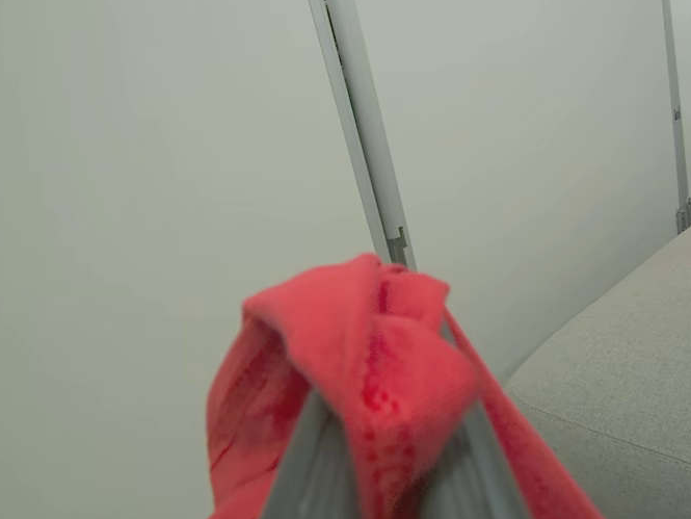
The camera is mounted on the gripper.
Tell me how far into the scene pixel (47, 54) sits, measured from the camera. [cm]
52 cm
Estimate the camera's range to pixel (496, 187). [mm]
933 mm
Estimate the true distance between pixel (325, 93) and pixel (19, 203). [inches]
15 in
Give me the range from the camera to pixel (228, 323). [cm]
65 cm
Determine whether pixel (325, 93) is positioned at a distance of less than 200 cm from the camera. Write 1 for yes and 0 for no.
1
